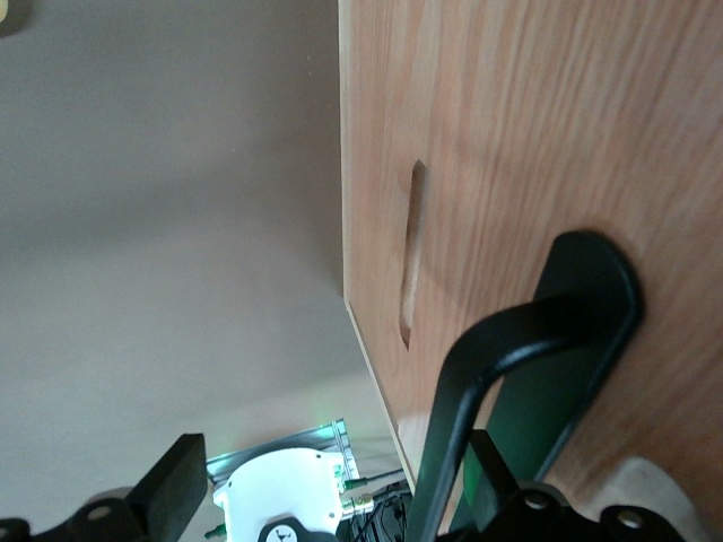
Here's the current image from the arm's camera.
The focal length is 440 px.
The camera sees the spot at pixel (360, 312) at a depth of thirty-nine centimetres.
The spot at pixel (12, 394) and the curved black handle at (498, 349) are forty-nine centimetres apart.
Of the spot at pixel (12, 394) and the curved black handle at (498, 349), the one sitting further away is the spot at pixel (12, 394).
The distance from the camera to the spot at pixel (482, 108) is fourteen centimetres.
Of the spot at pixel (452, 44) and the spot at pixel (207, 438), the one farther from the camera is the spot at pixel (207, 438).
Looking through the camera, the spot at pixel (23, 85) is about twenty-six centimetres away.
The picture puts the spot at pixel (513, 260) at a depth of fourteen centimetres.
